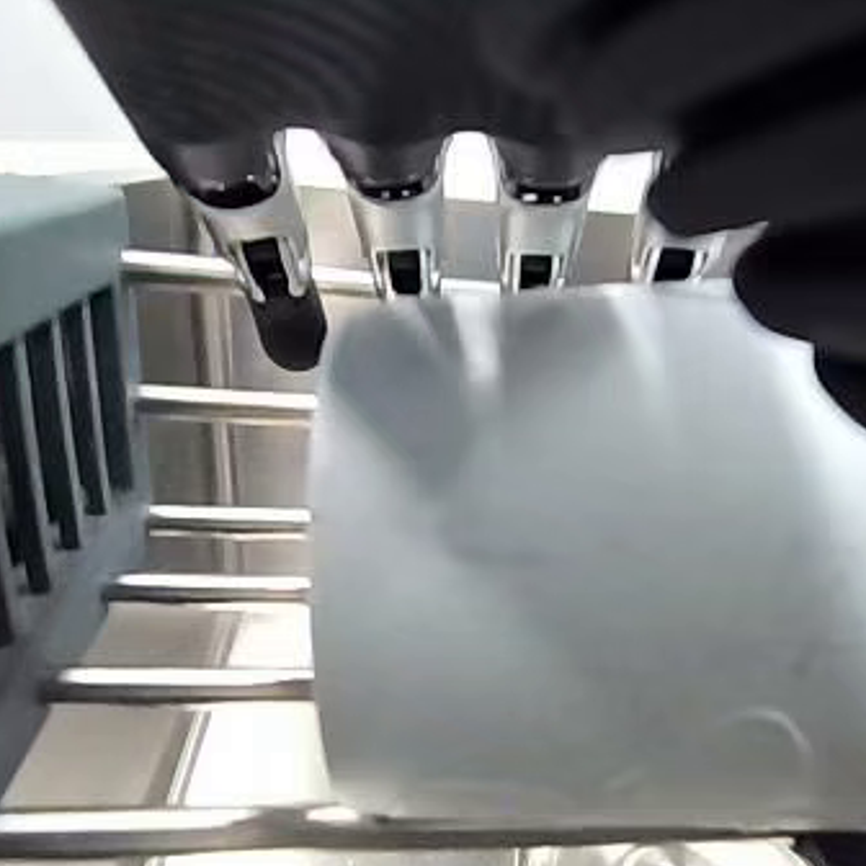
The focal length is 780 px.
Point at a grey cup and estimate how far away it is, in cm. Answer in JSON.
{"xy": [630, 552], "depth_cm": 10.3}
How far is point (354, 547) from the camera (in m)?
0.103
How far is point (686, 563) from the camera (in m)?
0.103
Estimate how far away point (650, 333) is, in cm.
11.6
